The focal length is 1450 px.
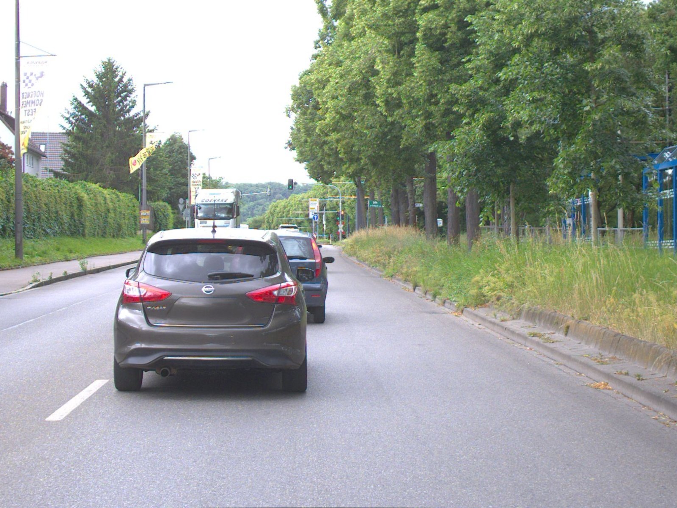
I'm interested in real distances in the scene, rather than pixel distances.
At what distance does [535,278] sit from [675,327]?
29.2 ft

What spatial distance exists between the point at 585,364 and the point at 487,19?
19.6 m

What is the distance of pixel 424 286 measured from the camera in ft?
120

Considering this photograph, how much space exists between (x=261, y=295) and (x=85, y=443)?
9.06ft

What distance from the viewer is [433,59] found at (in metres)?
39.1

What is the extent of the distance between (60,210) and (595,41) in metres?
47.2

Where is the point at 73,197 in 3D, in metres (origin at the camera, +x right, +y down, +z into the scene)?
(-13.30, -2.83, 72.64)

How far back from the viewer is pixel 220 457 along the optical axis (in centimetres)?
978

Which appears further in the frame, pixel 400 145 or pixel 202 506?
pixel 400 145

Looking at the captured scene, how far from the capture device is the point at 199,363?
12.4m

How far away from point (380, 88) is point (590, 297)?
32.3 metres

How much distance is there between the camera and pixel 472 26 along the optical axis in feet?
136

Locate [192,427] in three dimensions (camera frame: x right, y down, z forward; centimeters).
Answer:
(-113, 133, 1119)

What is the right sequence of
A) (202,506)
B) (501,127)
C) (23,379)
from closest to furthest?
(202,506) < (23,379) < (501,127)

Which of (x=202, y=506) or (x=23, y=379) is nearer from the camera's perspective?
(x=202, y=506)

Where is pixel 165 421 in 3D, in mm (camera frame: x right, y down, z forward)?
(-1371, 1320, 11486)

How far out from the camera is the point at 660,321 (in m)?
15.3

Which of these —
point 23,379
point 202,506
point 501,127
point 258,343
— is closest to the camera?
point 202,506

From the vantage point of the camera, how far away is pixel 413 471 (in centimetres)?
926

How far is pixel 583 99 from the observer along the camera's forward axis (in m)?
25.4

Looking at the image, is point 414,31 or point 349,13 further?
point 349,13

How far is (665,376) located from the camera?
557 inches

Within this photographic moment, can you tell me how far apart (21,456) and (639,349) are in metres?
7.98
